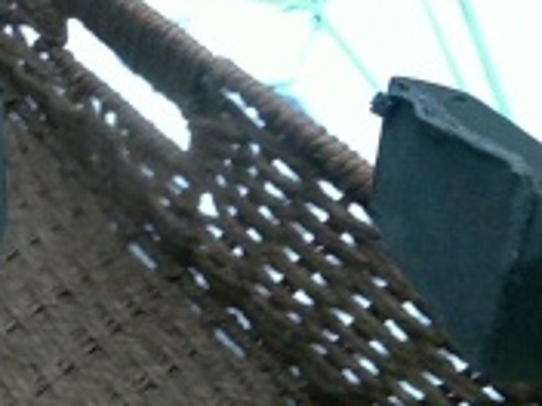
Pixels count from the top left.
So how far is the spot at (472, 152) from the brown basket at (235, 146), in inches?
about 5.2 in
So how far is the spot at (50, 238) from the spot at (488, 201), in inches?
about 8.9 in
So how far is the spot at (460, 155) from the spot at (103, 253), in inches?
about 8.3 in
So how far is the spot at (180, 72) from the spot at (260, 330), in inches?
about 4.1 in
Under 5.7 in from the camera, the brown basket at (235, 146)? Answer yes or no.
no
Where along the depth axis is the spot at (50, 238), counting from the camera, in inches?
about 11.1 in
